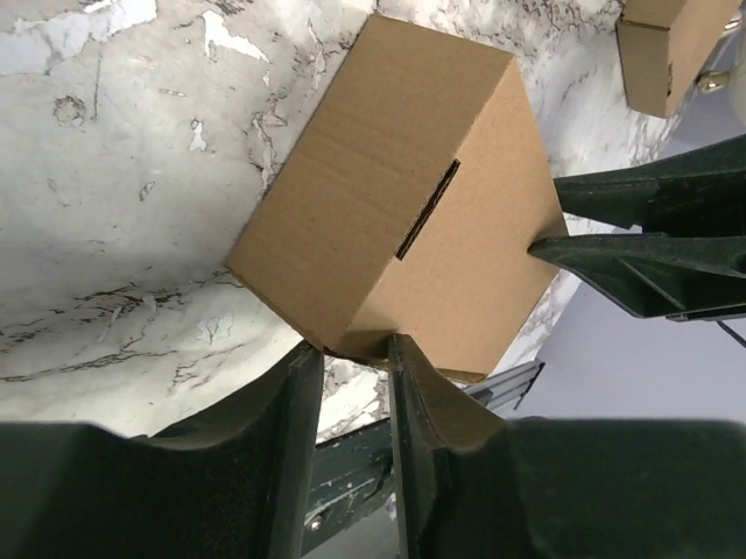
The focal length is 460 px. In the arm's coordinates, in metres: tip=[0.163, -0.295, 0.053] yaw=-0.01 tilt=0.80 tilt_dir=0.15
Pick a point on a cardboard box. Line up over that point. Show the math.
Cardboard box: at (405, 209)
Going straight down, the gripper lands at: (355, 342)
Gap right in the image ~ 0.015 m
Gap up in the image ~ 0.047 m
Image right, in the arm's axes = (cos(yaw), sin(yaw)) = (cos(-0.01), sin(-0.01)) = (1.000, -0.010)
Image up, in the arm's axes = (-sin(yaw), cos(yaw)) = (0.010, 1.000)
Move = gap right * image right + gap up * image up = 0.015 * (1.000, -0.010) + 0.047 * (0.010, 1.000) = (0.015, 0.047) m
Target = tip + move = (0.163, -0.295) + (0.015, 0.047) = (0.178, -0.248) m
Distance to move = sqrt(0.015**2 + 0.047**2) = 0.049 m
Lined up before moving (within 0.02 m)? 0.049 >= 0.02, so no
